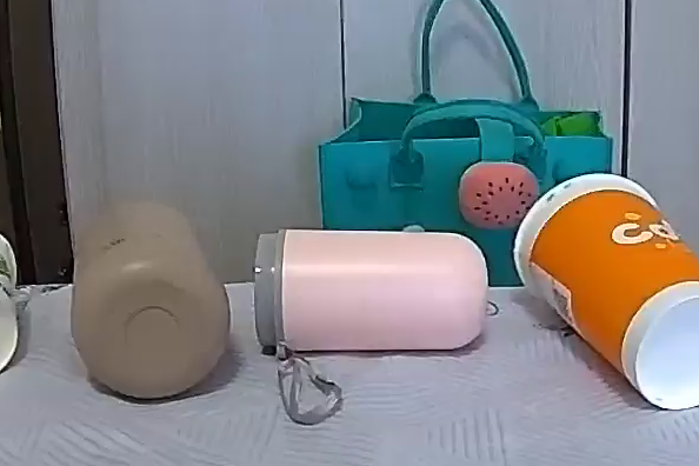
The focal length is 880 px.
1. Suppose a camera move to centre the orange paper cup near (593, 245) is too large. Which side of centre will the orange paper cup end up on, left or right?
left
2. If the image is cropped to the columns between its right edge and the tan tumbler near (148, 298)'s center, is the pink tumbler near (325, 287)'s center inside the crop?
yes
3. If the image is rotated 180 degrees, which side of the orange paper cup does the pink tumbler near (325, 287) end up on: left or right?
right
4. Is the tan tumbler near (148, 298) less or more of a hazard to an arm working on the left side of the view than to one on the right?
more
